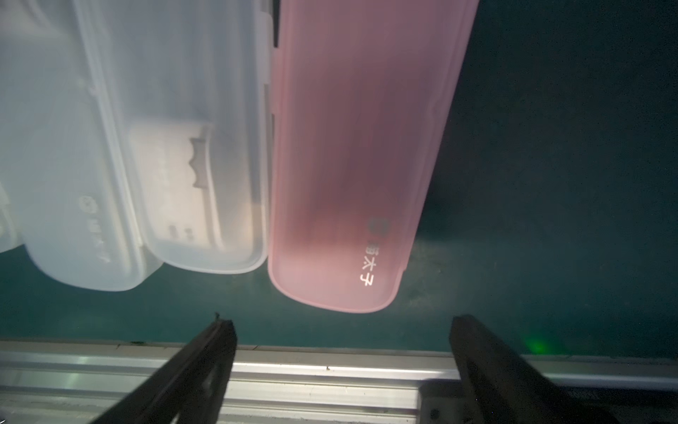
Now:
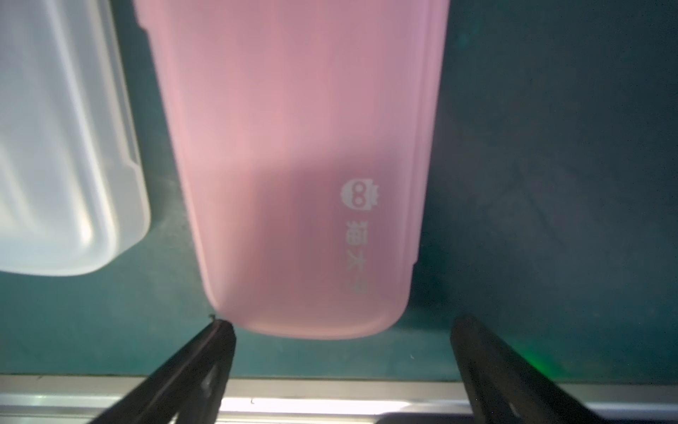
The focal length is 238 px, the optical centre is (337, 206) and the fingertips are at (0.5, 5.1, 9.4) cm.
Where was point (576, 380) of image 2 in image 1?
[575, 356]
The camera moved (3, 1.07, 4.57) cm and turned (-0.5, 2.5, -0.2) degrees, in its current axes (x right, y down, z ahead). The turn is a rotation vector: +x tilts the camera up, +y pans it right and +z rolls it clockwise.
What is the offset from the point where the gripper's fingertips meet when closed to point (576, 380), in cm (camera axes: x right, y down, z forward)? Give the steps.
In image 1: (575, 356)
Lens distortion: small
Without the rotation = (575, 356) rotated by (0.5, -2.5, 0.2) degrees = (553, 348)
Shift in y = 348 - 380 = -32 px
Pixels from centre = 348 - 206 = 142 px
Depth = (focal length * move down - pixels from centre * move ahead) / shift = (238 * 1.07 - 142 * 4.57) / (-32) = (254.66 - 648.94) / (-32) = -394.28 / (-32) = 12.3 cm
Right of the camera ≈ 12.4 cm
Down from the camera ≈ 8.4 cm
From the fingertips = (right, down, depth) - fingertips = (12.4, 8.4, 12.3) - (0.5, 5.1, 9.4) = (11.9, 3.3, 2.9) cm
Between the fingers? no
